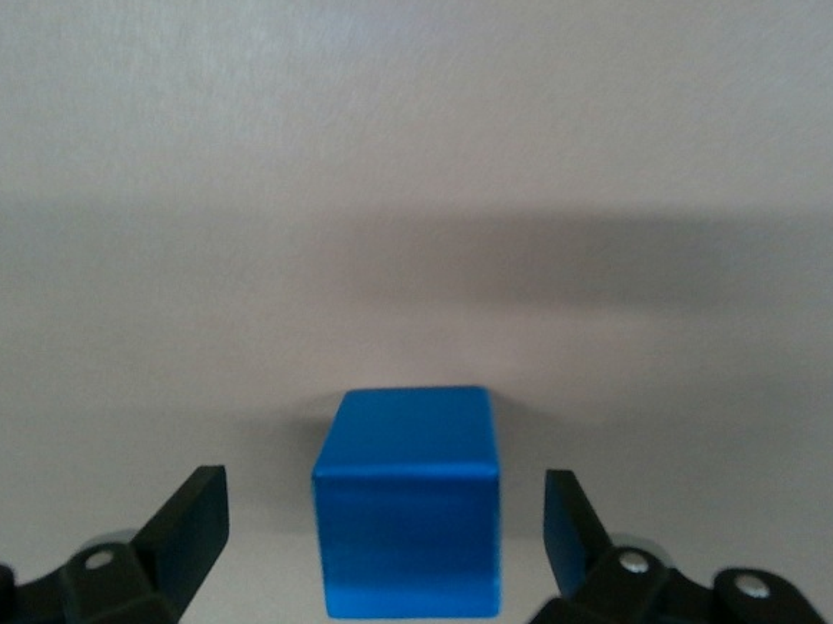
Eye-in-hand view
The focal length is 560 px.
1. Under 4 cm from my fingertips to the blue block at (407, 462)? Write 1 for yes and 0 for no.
1
